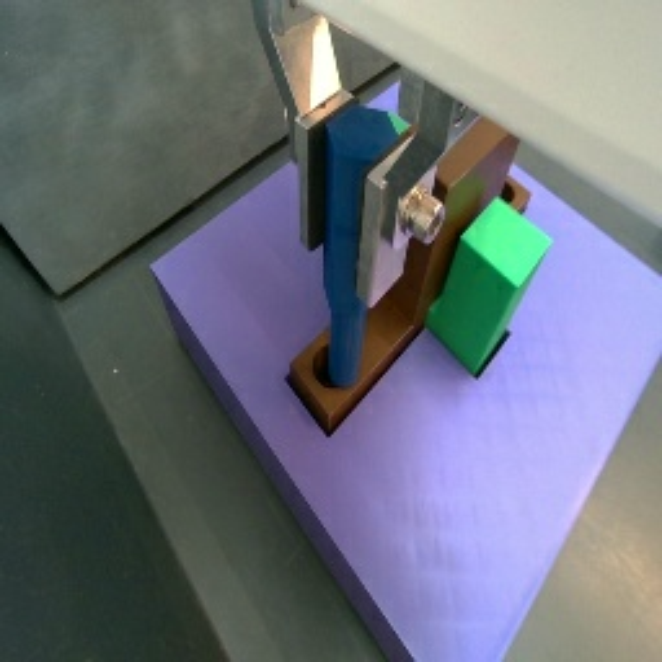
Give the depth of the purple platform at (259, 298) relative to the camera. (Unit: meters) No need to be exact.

0.23 m

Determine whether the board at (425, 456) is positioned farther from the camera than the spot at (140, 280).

No

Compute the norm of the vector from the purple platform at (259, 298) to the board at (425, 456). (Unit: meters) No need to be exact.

0.11 m

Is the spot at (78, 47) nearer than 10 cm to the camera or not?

No

